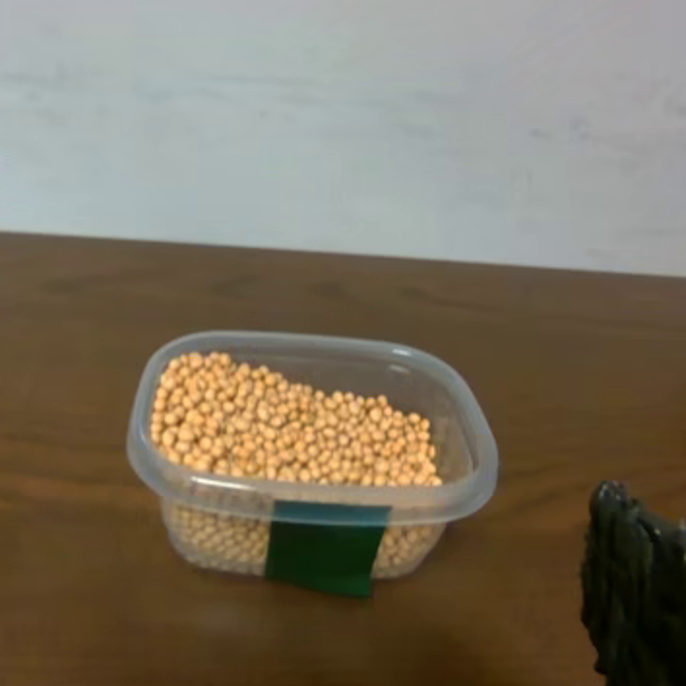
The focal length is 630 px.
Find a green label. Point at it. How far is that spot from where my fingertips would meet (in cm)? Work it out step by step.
Where the fingertips would meet: pixel (252, 577), depth: about 9.5 cm
Green label: pixel (322, 553), depth: about 26.9 cm
Forward = object depth - fingertip depth = 26.9 - 9.5 = 17.4 cm
Right of the fingertips: about 3.0 cm
Down from the fingertips: about 5.4 cm
Distance = sqrt(forward^2 + right^2 + down^2) = sqrt(17.4^2 + 3.0^2 + 5.4^2) = 18.5 cm
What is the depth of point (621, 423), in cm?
42.1
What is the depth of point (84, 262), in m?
0.562
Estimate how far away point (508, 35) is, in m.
0.518
